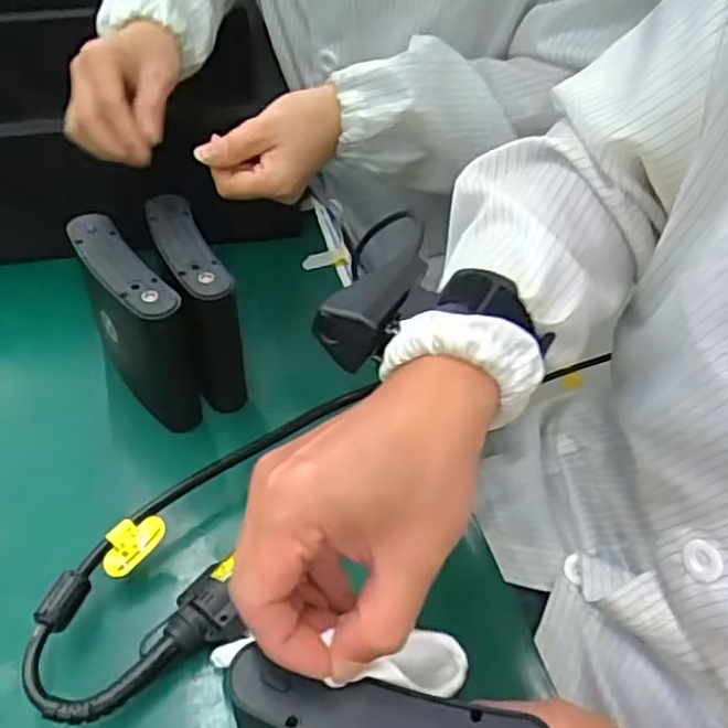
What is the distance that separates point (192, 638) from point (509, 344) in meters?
0.230

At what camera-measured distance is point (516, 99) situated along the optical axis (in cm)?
48.2

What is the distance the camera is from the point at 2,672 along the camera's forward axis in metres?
0.386

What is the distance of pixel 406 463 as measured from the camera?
26.4 cm

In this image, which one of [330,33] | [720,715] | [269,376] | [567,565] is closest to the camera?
[720,715]

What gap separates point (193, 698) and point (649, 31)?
40.6cm

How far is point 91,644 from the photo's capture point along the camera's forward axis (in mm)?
408

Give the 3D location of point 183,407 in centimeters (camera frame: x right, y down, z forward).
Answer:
(-12.5, 3.0, 50.2)

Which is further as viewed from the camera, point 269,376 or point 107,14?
point 269,376

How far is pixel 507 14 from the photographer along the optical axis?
1.619ft

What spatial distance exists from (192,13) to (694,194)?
0.398 meters

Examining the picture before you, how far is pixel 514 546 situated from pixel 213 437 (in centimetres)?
22.3

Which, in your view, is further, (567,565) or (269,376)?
(269,376)

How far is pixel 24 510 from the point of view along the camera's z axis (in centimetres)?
47.3

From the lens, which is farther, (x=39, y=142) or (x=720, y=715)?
(x=39, y=142)

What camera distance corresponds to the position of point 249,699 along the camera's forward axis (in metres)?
0.274

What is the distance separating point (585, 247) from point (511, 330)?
0.291 feet

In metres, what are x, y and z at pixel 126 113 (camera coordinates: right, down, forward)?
(-0.152, -0.161, 0.463)

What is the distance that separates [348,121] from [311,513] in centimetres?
31.4

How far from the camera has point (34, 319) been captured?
620mm

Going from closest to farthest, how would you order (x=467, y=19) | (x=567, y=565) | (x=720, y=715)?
(x=720, y=715), (x=567, y=565), (x=467, y=19)

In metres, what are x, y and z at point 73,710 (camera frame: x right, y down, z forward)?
(-0.142, 0.169, 0.352)

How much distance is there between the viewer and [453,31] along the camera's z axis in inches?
19.52
